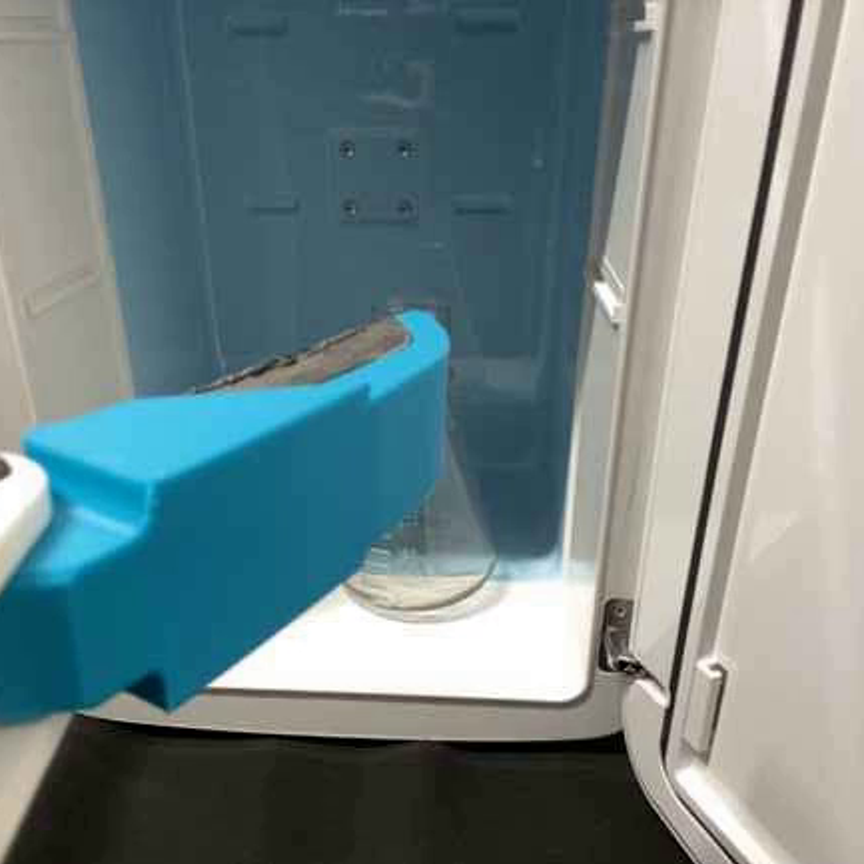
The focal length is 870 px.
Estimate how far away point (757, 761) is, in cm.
29.2
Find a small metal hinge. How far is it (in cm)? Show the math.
Location: (617, 659)
Opposite edges: (624, 599), (624, 673)
Apparent size = 673 − 599 = 74 px
Real size ≈ 3.0 cm
Distance = focal length × real size ÷ apparent size = 870 × 3.0 ÷ 74 = 35.3 cm
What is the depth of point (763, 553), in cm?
27.3
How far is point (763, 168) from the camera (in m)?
0.246
